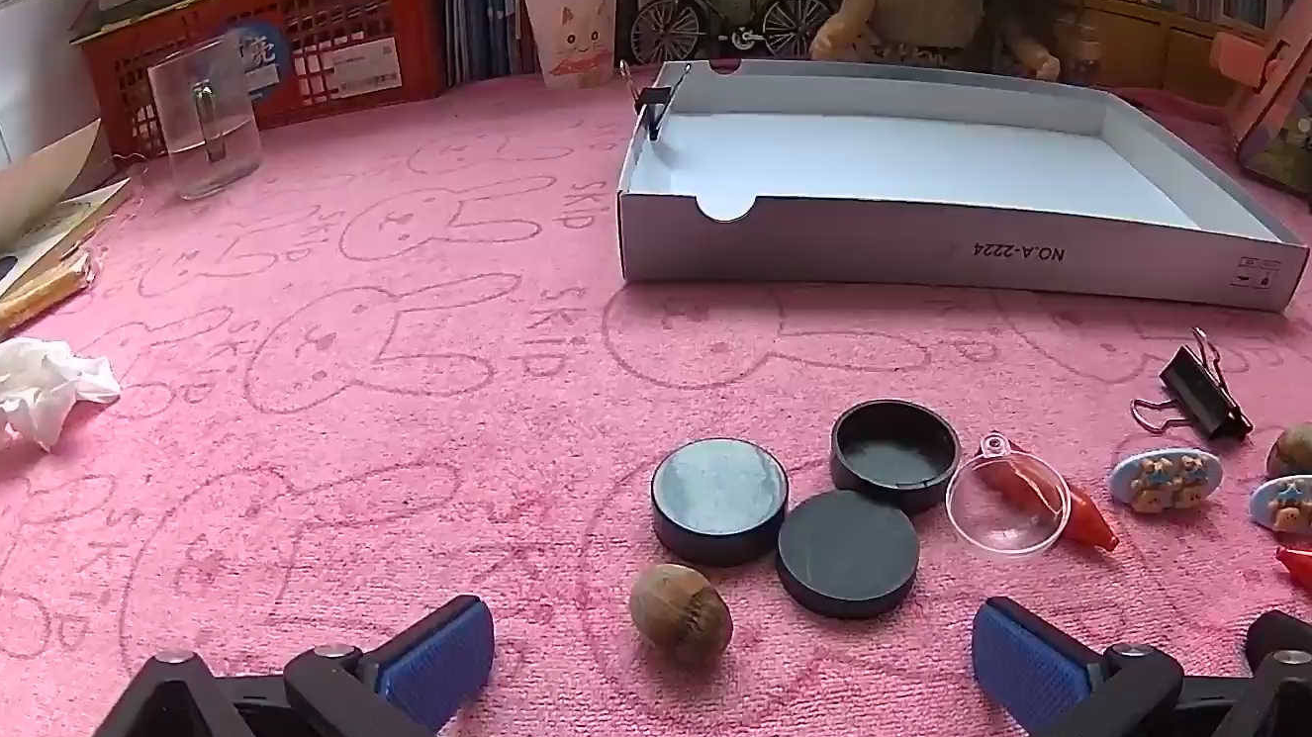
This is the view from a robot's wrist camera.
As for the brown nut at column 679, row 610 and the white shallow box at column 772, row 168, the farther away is the white shallow box.
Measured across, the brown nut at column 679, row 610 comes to 0.024m.
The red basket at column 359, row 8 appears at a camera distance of 0.473m.
